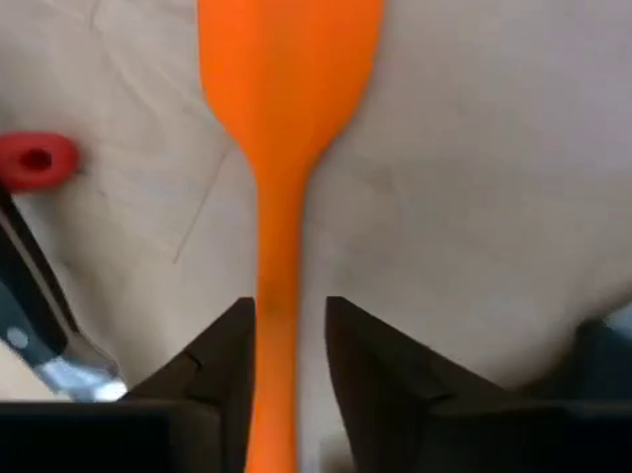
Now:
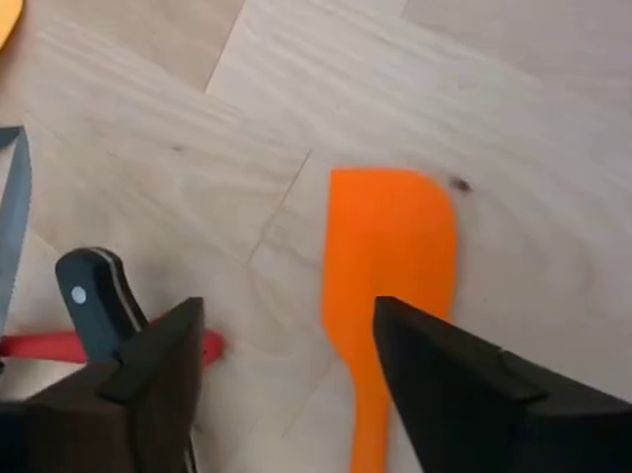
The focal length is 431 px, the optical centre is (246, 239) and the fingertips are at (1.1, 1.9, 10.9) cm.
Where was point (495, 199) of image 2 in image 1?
out of view
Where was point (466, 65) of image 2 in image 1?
out of view
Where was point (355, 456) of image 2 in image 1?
[264, 271]
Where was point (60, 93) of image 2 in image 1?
out of view
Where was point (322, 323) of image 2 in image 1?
[206, 101]
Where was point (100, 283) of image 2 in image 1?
out of view
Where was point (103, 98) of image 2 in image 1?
out of view
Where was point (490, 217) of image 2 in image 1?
out of view
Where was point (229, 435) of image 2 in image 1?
[110, 267]
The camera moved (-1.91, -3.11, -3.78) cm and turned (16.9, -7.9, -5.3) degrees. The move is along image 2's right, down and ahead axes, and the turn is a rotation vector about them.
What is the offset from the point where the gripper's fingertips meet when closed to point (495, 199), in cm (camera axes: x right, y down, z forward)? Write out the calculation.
In image 1: out of view, so can't triangulate
Depth ~ 12.3 cm
Right of the camera = (x - centre x) * depth / focal length = (495 - 246) * 12.3 / 431 = 7.1 cm
Down from the camera = (y - centre y) * depth / focal length = (199 - 239) * 12.3 / 431 = -1.1 cm
Offset = (right, down, depth) - fingertips = (7.1, -1.1, 12.3) - (1.1, 1.9, 10.9) = (6.0, -3.0, 1.4) cm
Would closing now pinch that exact spot? no
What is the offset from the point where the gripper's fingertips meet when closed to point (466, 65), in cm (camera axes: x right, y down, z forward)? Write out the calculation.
In image 1: out of view, so can't triangulate
Depth ~ 12.3 cm
Right of the camera = (x - centre x) * depth / focal length = (466 - 246) * 12.3 / 431 = 6.3 cm
Down from the camera = (y - centre y) * depth / focal length = (65 - 239) * 12.3 / 431 = -5.0 cm
Offset = (right, down, depth) - fingertips = (6.3, -5.0, 12.3) - (1.1, 1.9, 10.9) = (5.2, -6.9, 1.4) cm
Would closing now pinch that exact spot? no
